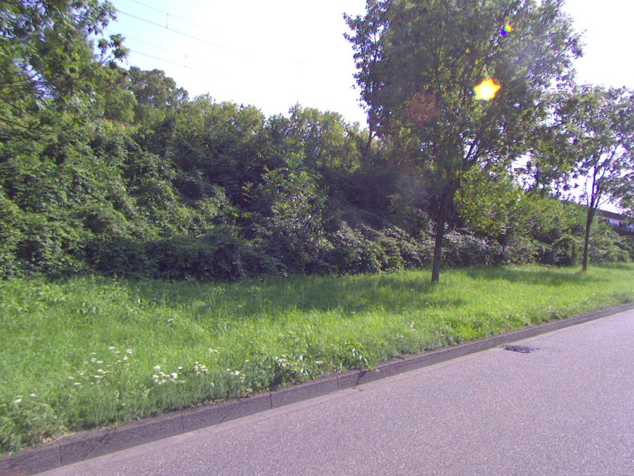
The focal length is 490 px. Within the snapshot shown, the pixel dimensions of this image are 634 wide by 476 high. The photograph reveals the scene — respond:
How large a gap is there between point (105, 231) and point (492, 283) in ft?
39.9

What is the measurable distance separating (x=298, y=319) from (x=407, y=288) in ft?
20.8

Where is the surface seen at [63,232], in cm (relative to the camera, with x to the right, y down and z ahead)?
(-545, -12, 995)

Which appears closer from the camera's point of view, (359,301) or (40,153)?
(359,301)

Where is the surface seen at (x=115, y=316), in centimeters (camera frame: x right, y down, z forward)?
(-291, 109, 673)

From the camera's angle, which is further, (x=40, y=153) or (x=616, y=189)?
(x=616, y=189)

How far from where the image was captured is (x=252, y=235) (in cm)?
1451

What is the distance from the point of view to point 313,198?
18.7 meters

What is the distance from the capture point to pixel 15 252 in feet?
31.8

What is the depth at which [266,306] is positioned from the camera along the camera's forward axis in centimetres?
870

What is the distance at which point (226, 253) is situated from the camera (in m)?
12.0

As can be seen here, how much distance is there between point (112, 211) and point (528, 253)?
25.2 metres

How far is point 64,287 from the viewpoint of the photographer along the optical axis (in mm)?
8097

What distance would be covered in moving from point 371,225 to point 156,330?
14815 millimetres

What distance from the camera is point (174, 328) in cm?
658

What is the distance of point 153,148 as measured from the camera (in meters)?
16.7

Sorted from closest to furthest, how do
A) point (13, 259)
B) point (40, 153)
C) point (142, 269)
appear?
point (13, 259) → point (142, 269) → point (40, 153)

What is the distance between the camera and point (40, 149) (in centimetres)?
1394

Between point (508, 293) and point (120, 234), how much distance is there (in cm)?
1025

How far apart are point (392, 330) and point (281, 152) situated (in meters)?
11.3

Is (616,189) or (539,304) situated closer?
(539,304)

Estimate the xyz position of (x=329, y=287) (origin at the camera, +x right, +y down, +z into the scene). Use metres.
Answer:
(0.28, 1.20, 12.29)

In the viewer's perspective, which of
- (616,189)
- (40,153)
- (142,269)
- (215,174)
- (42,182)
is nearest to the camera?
(142,269)
